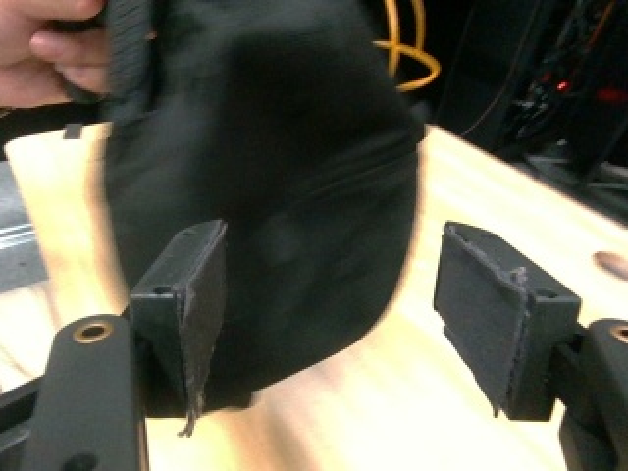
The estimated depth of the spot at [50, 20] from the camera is 20.9 centimetres.
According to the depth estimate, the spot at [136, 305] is 6.7 centimetres from the camera.
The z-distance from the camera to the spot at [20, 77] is 23.1 centimetres.
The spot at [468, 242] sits 9.2 centimetres from the camera.
